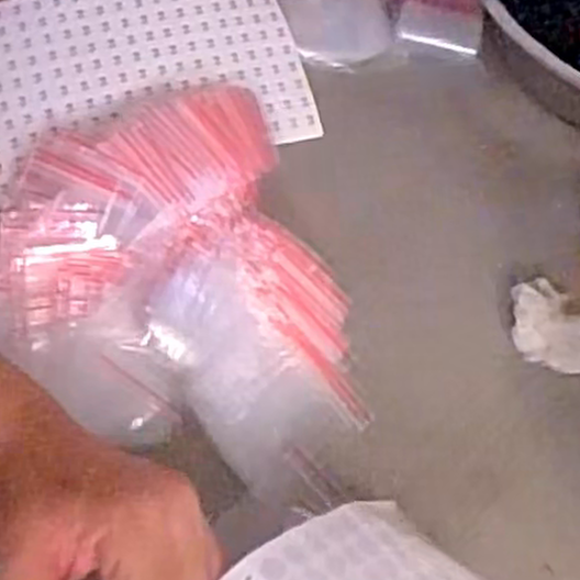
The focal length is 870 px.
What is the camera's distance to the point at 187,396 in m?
0.42

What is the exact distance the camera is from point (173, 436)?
1.371 ft

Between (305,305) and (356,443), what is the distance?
7.3cm

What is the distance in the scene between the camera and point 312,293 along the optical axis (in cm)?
45.6

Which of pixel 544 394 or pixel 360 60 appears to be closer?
pixel 544 394

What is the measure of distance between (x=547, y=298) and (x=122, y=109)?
0.836 ft

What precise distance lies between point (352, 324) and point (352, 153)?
0.363 feet

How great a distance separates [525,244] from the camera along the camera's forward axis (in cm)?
50.0

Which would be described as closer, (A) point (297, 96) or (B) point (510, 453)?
(B) point (510, 453)

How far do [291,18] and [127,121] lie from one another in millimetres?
138

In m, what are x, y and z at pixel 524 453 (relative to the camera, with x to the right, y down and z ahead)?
(0.117, 0.082, 0.454)

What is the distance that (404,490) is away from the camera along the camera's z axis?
437 mm

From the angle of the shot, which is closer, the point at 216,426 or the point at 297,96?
the point at 216,426

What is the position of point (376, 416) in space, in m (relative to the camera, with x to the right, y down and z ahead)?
(0.043, 0.064, 0.447)

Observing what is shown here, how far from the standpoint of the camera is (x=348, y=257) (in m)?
0.49

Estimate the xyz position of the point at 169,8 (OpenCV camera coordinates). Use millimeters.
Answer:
(-72, -168, 504)

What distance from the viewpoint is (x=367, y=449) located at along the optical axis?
0.44 meters

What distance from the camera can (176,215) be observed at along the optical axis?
1.467 ft

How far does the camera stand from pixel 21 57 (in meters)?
0.47

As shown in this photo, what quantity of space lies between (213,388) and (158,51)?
0.20m

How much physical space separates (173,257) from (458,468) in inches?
7.02

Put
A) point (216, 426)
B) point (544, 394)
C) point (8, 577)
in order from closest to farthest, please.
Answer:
point (8, 577) → point (216, 426) → point (544, 394)

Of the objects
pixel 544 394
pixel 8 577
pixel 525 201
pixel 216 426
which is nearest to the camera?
pixel 8 577
